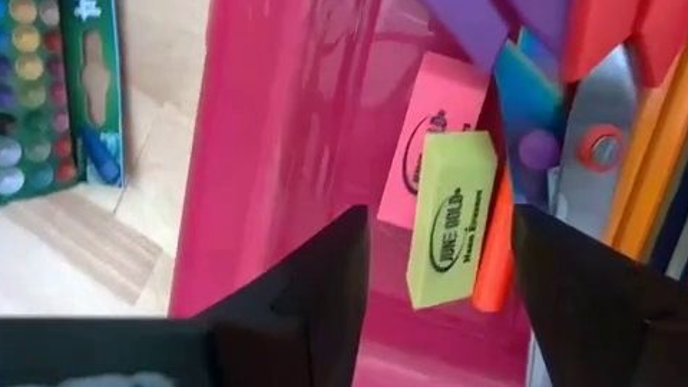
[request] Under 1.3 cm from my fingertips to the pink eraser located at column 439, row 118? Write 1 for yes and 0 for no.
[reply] 0
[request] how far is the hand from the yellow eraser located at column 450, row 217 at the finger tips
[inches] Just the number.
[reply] 0.5
